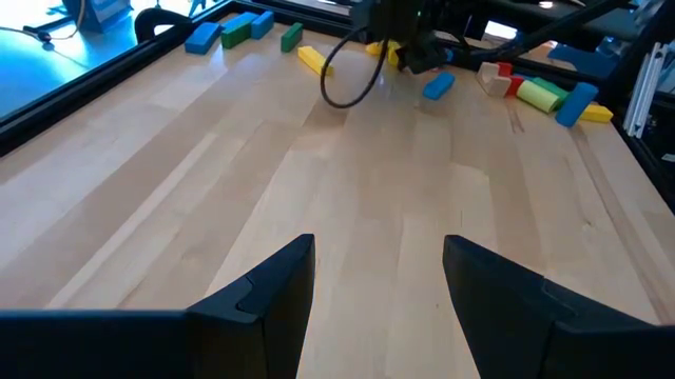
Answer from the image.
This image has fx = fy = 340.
Next, the distance between pixel (363, 339) and pixel (377, 124). Answer in cm. Reply in plain English. Answer: Somewhere around 27.9 centimeters.
depth of pixel (363, 339)
Answer in cm. Reply in plain English. Answer: 24.3 centimeters or so.
How far is pixel (377, 124) from me, looking through this camera in cm? Reply in plain English. Answer: It's about 44.3 centimeters away.
Is pixel (79, 46) farther from the camera than pixel (500, 18), or is it the other way around? Reply in plain English. Answer: Pixel (79, 46) is the farther one.
Which has the lower depth value, pixel (465, 65) or pixel (400, 293)? Reply in plain English. Answer: Pixel (400, 293) is closest.
